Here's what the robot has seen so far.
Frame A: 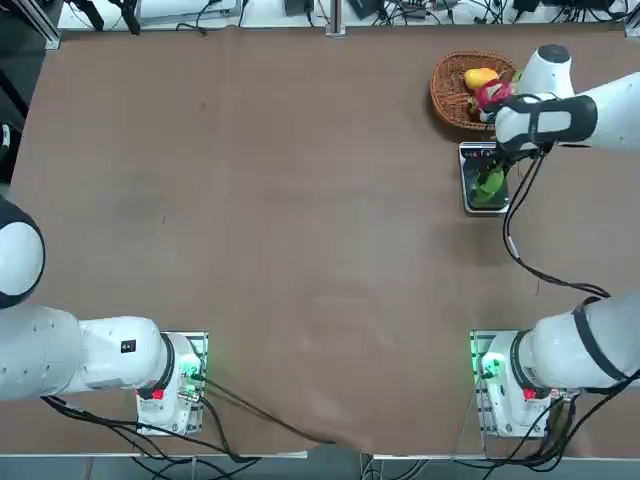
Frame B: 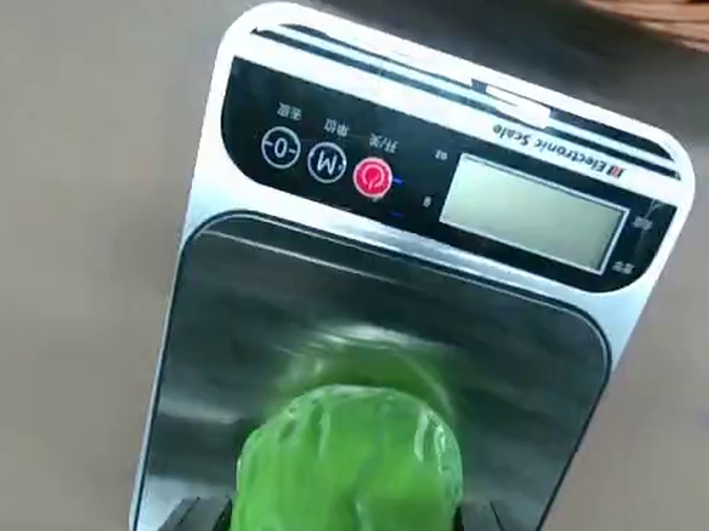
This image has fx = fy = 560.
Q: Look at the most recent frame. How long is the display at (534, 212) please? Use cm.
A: 5.3cm
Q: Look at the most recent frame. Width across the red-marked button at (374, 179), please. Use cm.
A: 1.2cm
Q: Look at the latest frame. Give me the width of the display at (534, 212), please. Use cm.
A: 2.1cm
